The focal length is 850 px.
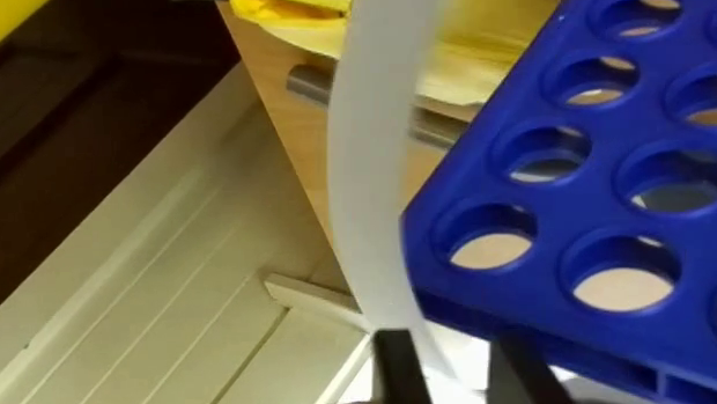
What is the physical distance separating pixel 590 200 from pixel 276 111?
0.449 m

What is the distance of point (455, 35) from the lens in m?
0.425

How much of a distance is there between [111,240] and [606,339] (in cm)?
104.7

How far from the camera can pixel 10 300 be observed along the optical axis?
1116 millimetres

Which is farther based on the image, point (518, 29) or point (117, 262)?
point (117, 262)

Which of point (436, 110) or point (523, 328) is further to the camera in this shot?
point (436, 110)

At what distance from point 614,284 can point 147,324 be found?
36.51 inches

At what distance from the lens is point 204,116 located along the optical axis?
1.338 m

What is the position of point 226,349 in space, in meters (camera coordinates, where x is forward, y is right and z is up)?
(0.989, -0.158, -0.175)

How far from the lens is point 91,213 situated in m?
1.228

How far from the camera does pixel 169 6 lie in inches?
68.32

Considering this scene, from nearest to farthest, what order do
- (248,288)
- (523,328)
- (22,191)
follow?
(523,328)
(248,288)
(22,191)

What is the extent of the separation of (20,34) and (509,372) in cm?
198.1

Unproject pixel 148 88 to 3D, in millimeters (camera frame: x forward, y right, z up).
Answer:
(1539, -382, 204)

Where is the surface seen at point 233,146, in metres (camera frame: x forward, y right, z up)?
(1.282, -0.191, 0.083)

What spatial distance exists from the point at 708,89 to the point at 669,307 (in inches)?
3.25

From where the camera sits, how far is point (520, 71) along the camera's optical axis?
266mm

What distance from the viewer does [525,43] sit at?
410mm

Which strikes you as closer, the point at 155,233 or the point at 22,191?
the point at 155,233

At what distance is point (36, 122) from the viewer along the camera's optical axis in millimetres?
1598

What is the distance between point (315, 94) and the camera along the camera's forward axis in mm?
568

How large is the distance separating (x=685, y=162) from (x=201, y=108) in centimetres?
117.5

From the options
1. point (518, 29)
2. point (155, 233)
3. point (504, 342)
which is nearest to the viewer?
point (504, 342)
